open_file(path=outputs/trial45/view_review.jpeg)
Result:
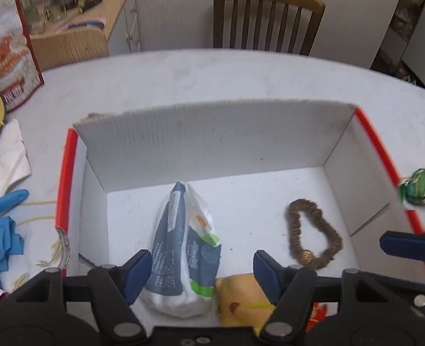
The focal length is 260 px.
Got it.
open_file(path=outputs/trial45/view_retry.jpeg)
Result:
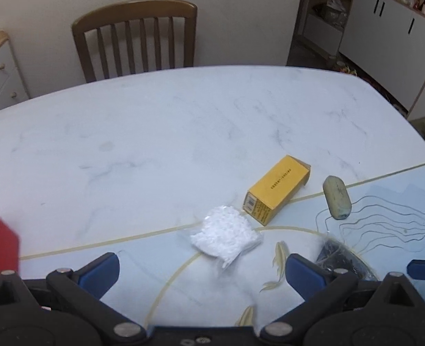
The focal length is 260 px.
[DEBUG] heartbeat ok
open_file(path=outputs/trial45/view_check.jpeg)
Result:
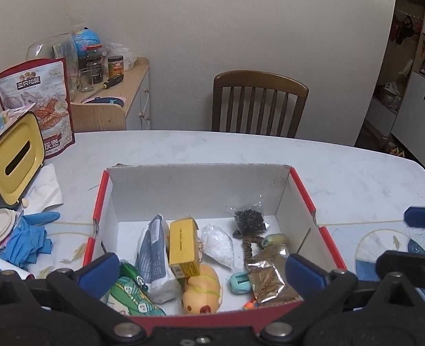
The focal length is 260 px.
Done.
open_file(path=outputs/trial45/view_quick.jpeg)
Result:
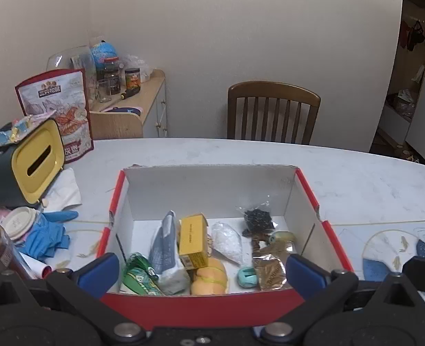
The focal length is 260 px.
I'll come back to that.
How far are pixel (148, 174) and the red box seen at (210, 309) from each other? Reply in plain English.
The distance is about 0.222 m.
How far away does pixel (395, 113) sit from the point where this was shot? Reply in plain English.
The depth is 2.411 m.
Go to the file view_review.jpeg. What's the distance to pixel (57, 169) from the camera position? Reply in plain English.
The depth is 0.291 m.
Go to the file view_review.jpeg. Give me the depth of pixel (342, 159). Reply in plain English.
I'd say 0.269 m.
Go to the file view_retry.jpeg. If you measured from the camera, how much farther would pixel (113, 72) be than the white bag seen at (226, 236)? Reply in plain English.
Pixel (113, 72) is 0.694 m farther back.
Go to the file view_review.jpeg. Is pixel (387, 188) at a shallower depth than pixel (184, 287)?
no
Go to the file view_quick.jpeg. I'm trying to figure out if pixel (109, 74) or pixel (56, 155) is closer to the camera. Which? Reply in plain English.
Pixel (56, 155) is closer to the camera.
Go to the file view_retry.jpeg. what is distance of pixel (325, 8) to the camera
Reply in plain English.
Roughly 2.088 m from the viewpoint.
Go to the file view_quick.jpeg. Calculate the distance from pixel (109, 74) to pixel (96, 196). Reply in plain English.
About 0.625 m apart.
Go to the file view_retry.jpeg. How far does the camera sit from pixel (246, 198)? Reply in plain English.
Somewhere near 0.240 m.
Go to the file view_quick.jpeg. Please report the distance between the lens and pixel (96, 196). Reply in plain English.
That's 0.477 m.
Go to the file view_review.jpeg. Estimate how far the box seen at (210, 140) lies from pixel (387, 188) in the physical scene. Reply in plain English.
Looks like 0.175 m.
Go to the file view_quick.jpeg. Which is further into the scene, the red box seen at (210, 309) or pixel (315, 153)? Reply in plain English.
Pixel (315, 153) lies farther out.
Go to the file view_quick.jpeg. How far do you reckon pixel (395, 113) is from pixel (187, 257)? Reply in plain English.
Just about 3.156 m.
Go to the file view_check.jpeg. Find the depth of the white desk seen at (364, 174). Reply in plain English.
Its depth is about 0.587 m.
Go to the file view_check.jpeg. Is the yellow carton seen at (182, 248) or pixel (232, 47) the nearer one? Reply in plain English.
The yellow carton seen at (182, 248) is nearer the lens.
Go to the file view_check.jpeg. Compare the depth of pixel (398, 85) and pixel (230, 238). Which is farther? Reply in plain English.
pixel (398, 85)
